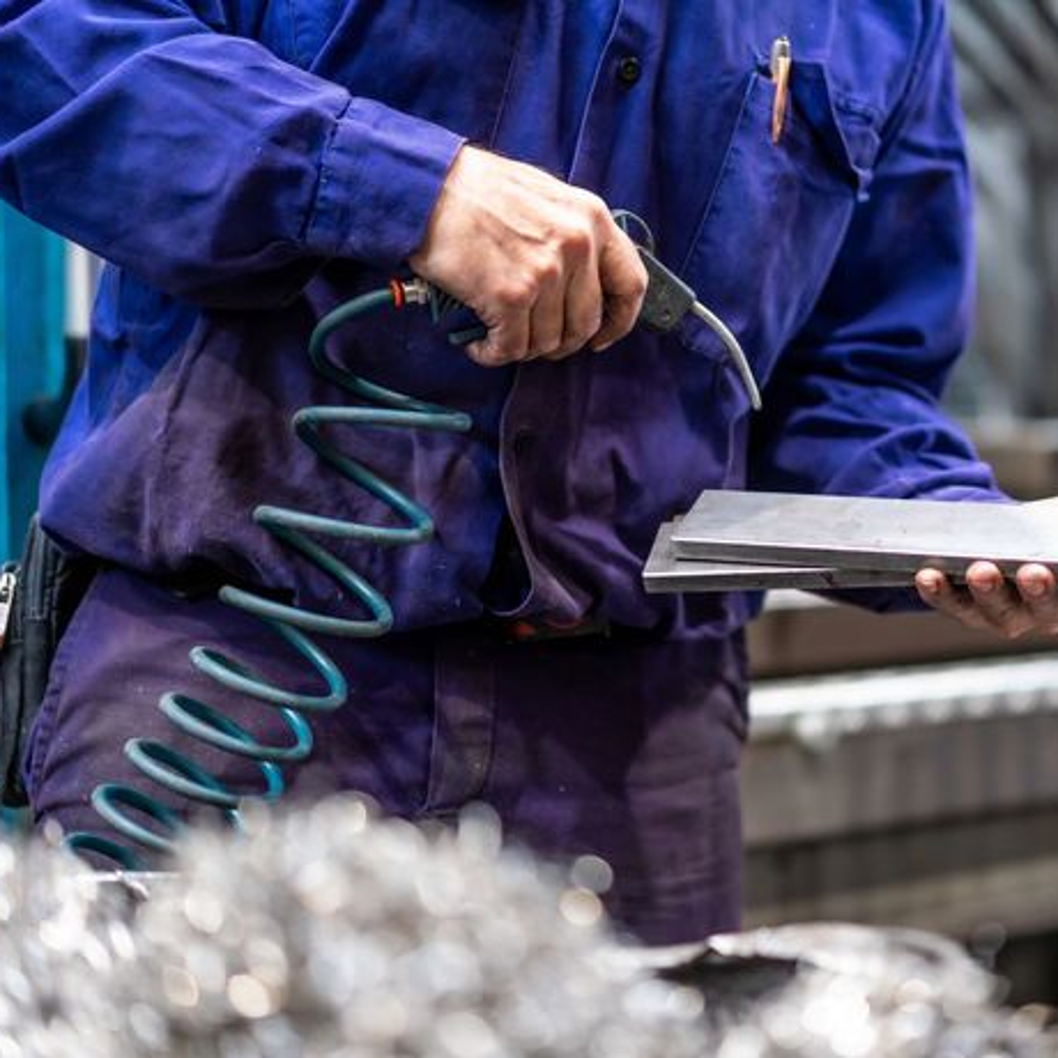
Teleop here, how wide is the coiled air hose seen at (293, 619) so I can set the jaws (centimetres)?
Approx. 8.2 centimetres

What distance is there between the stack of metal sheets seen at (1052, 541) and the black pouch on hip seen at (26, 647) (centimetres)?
Approx. 54.1 centimetres

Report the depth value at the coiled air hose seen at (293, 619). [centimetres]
Approx. 162.7 centimetres

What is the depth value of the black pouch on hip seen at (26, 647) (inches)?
Approx. 68.5 inches

